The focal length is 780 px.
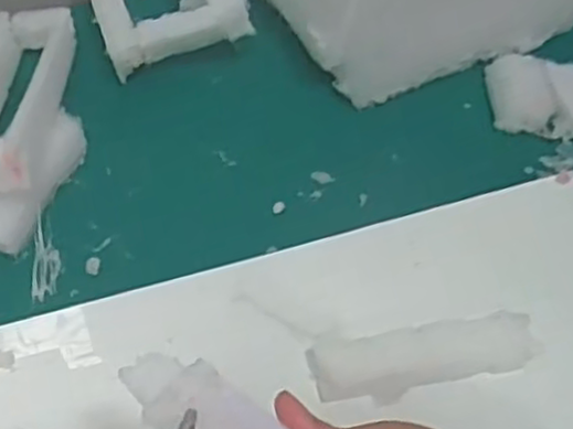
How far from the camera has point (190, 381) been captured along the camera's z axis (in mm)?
275

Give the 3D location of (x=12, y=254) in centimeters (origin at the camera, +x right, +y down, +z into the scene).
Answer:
(-16.8, 2.4, 45.6)

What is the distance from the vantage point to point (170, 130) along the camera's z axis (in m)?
0.548

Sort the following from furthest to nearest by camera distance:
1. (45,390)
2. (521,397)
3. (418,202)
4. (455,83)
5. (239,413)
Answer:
(455,83) > (418,202) > (521,397) > (45,390) > (239,413)

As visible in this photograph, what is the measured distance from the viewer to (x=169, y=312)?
44.6 centimetres

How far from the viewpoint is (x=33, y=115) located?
47.1 cm

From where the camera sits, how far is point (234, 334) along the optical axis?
1.463 feet

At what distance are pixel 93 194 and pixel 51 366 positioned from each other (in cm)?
13.3

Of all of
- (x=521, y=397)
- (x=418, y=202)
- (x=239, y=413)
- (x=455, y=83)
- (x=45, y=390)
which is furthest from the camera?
(x=455, y=83)

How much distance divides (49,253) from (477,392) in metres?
0.257

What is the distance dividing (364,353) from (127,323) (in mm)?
130

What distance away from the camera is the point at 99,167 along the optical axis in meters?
0.517

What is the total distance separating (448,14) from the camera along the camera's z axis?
0.562 m

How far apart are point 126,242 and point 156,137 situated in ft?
0.305

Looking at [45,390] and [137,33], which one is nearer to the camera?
[45,390]

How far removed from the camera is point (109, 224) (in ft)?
1.609

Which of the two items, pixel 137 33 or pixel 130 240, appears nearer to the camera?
pixel 130 240

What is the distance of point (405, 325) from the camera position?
47.2 centimetres

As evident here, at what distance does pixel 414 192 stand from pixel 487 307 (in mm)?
99

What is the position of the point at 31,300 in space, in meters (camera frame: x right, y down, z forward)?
(-0.152, 0.051, 0.444)

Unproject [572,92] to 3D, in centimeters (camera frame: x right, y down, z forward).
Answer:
(18.4, -8.1, 59.5)

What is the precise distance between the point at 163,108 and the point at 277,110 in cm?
8.0

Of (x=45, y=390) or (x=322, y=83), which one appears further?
(x=322, y=83)
